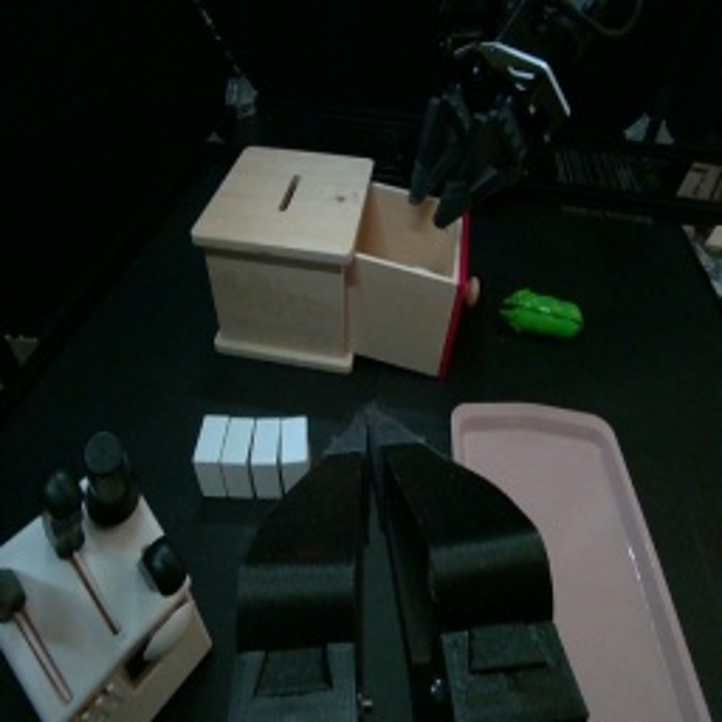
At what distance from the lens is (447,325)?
1.433 ft

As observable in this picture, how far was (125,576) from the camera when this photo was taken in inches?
8.65

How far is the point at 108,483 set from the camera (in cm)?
19.2

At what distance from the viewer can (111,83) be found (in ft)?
1.797

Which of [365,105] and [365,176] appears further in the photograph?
[365,105]

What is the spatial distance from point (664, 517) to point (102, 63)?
2.327 ft

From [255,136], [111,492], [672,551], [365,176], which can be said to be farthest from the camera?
[255,136]

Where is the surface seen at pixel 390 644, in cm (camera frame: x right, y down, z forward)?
(2.2, 15.6, 32.7)

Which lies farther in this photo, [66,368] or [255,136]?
[255,136]

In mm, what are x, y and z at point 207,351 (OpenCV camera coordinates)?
(-172, -11, 493)

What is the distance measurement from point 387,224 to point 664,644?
38.7 cm

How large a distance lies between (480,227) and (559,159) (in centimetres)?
24.1

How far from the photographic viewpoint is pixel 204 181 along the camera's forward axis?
27.84 inches

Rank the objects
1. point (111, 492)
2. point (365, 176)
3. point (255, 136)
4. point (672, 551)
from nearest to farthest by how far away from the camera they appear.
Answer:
point (111, 492), point (672, 551), point (365, 176), point (255, 136)

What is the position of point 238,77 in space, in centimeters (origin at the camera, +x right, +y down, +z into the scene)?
(-24.6, -43.0, 87.7)

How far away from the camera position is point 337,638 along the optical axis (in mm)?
70

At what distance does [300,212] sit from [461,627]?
0.403 meters

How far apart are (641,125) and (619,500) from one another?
2.184ft

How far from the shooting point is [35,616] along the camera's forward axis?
0.670 ft

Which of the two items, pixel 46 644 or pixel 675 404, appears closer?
pixel 46 644

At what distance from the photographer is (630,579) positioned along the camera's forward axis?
35.4 cm

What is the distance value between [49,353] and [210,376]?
180mm

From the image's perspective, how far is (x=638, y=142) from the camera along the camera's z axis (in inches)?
31.42
